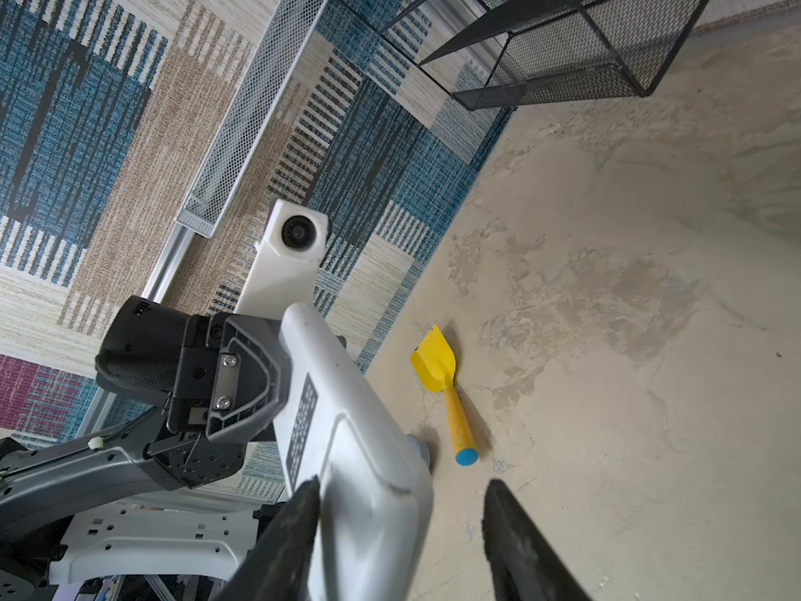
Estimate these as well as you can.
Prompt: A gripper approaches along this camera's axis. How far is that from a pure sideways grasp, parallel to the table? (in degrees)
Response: About 27 degrees.

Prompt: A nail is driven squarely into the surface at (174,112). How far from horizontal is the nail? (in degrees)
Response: About 0 degrees.

